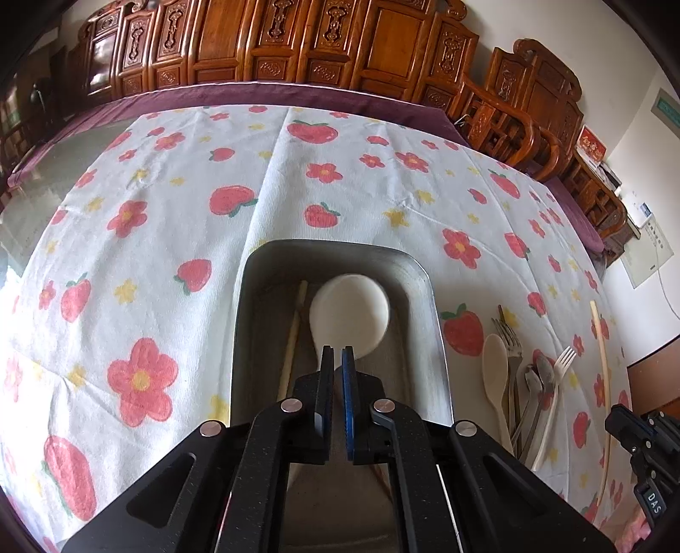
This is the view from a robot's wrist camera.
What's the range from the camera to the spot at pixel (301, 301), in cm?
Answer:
20.2 cm
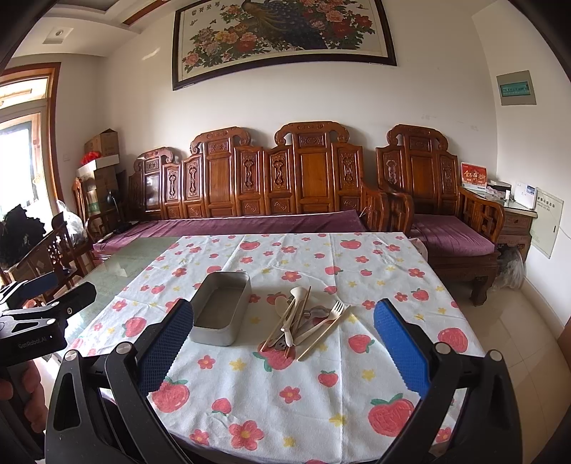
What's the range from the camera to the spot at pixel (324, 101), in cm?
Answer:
133.6 cm
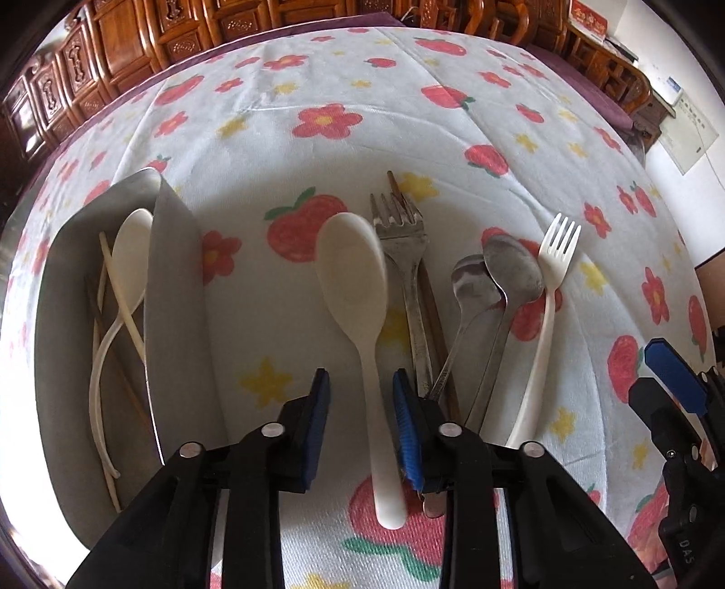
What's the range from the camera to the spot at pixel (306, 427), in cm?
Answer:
8.2 cm
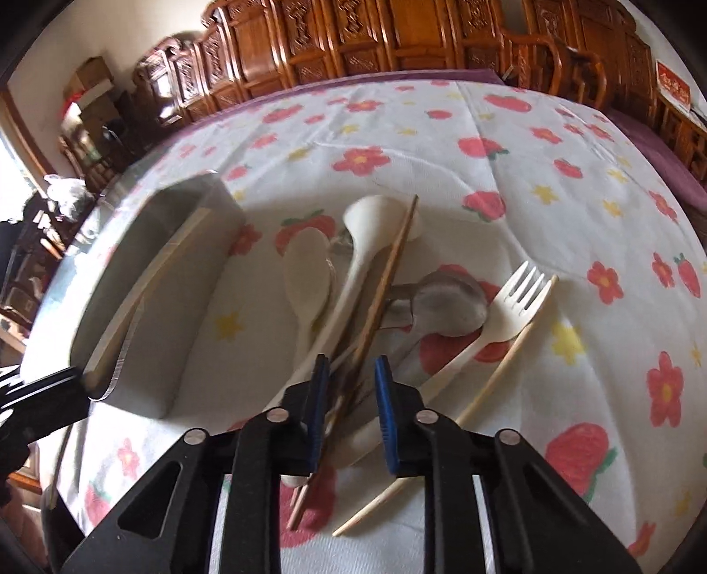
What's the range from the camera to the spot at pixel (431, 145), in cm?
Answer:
24.0 cm
